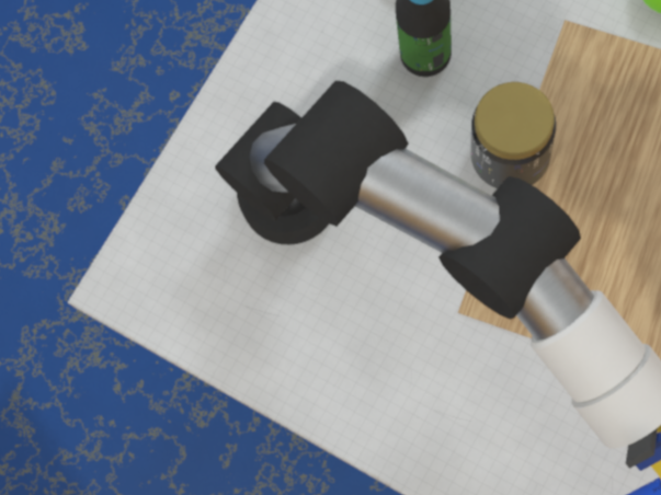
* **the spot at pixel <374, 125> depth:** 3.1 feet
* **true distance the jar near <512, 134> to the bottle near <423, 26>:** 0.4 feet
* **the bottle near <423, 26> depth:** 4.0 feet
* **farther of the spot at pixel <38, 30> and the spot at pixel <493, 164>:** The spot at pixel <38, 30>
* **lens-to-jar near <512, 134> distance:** 3.9 feet
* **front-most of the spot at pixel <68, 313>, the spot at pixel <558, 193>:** The spot at pixel <558, 193>
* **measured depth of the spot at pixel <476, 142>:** 4.0 feet
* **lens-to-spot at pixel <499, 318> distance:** 4.1 feet
